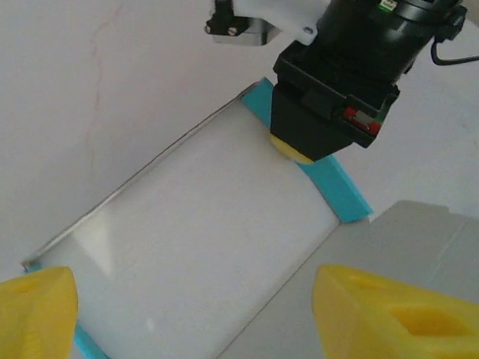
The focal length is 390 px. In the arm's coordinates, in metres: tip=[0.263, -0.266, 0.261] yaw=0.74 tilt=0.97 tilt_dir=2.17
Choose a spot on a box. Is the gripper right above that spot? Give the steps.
Box: at (197, 231)
Spot straight below the gripper: (136, 335)
Offset right in the picture ≈ 0.038 m
Offset up in the picture ≈ 0.065 m
Picture right, in the arm's axes = (cos(yaw), sin(yaw)) = (cos(0.74), sin(0.74)) = (0.738, 0.674)
Picture up, in the arm's axes = (-sin(yaw), cos(yaw)) = (-0.674, 0.738)
Move = offset right * picture right + offset up * picture up = 0.038 * (0.738, 0.674) + 0.065 * (-0.674, 0.738) = (-0.016, 0.074) m
New position = tip + move = (0.263, -0.266) + (-0.016, 0.074) = (0.247, -0.192) m
Length of the move = sqrt((-0.016)^2 + 0.074^2) = 0.076 m
Lined up (within 0.02 m)? 0.076 >= 0.02, so no
